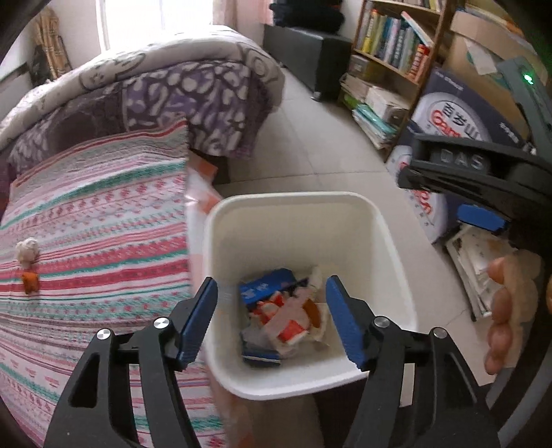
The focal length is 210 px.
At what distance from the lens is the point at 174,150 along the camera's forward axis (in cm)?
33.0

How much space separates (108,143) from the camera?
31.2 centimetres

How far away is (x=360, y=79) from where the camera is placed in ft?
2.45

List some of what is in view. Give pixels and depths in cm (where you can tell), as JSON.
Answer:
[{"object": "blue carton", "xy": [265, 284], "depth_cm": 41.5}, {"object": "white bin", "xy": [390, 248], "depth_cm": 23.8}, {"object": "striped bedspread", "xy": [103, 224], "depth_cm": 21.8}, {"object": "orange scrap", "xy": [30, 282]}]

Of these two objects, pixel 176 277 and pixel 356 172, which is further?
pixel 356 172

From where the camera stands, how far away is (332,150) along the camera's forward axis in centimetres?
75.9

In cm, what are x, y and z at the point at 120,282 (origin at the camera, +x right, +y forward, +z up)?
(-16.6, 18.4, -5.8)

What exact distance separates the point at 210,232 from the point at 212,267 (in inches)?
1.57

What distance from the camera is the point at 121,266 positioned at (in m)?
0.19

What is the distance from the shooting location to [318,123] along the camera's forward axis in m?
0.86

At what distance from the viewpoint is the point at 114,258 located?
0.646ft

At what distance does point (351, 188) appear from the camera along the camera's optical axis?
0.66m

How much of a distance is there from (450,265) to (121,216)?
869 millimetres

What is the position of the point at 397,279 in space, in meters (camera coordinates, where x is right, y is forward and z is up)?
(0.151, 0.219, -0.061)

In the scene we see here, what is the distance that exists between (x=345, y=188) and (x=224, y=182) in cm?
38.2

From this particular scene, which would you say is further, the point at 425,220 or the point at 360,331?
the point at 425,220

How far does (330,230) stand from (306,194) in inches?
3.25

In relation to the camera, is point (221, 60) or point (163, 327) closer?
point (163, 327)
